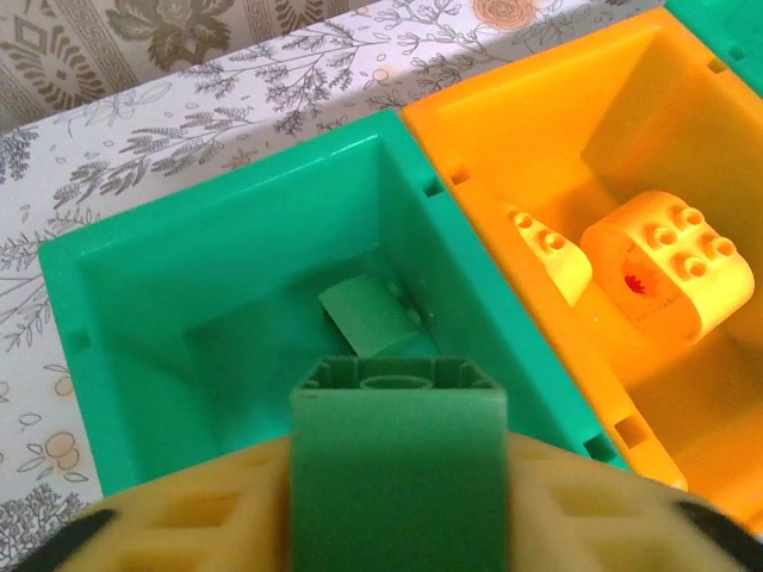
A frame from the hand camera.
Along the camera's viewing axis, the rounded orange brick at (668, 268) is 17.9cm out.
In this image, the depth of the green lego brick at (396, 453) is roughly 6.9cm.
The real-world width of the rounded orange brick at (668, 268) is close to 4.9cm.
